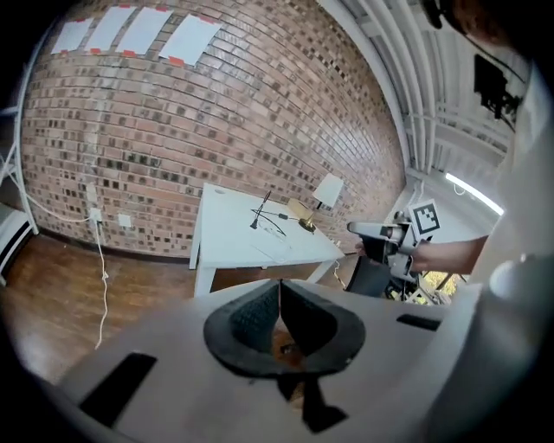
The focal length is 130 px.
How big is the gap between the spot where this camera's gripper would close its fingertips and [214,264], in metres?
0.29

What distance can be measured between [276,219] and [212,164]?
19.76 inches

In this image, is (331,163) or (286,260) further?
(331,163)

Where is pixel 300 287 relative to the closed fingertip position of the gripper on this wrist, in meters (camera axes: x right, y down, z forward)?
(0.009, 0.000, -0.019)

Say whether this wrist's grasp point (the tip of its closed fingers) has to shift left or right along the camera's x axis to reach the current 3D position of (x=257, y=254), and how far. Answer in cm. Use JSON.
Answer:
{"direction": "left", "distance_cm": 7.6}

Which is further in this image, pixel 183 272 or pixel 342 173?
pixel 342 173

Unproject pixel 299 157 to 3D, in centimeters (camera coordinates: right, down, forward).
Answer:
(15.9, -45.7, 92.3)

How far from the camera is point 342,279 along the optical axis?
6.248ft

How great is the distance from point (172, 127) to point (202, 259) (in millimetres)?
693

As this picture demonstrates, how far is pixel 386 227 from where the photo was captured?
8.39 inches

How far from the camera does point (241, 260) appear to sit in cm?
36.7

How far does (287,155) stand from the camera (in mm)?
877

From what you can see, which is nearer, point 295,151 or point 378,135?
point 295,151

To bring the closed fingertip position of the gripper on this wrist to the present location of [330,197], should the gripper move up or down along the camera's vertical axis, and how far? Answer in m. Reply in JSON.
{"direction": "up", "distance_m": 0.176}

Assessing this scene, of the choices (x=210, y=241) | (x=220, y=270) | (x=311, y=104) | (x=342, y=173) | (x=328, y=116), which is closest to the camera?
(x=210, y=241)

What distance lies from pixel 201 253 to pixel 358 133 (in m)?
1.55

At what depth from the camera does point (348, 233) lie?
2.12m

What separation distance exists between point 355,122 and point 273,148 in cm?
87.7

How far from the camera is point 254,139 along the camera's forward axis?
0.72m

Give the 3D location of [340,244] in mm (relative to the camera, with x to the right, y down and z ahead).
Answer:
(1139, 487, 2217)

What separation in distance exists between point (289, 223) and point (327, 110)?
2.972 ft

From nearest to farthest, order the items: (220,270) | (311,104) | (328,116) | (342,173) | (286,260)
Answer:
(286,260) → (311,104) → (328,116) → (220,270) → (342,173)

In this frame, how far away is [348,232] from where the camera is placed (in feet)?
6.87

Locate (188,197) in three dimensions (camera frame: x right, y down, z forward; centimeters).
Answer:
(-56.5, -12.6, 72.5)

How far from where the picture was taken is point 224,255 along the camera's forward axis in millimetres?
348

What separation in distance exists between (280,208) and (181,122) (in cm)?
83.4

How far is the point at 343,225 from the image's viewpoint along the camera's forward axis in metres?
1.85
